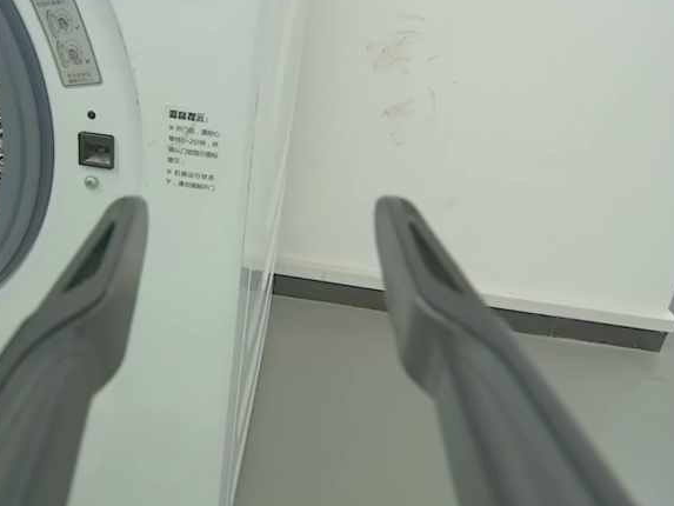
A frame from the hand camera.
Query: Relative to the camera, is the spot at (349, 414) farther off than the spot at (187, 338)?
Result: Yes.
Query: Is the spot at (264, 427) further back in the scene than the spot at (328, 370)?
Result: No.
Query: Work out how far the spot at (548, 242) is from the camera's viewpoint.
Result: About 102.6 cm.
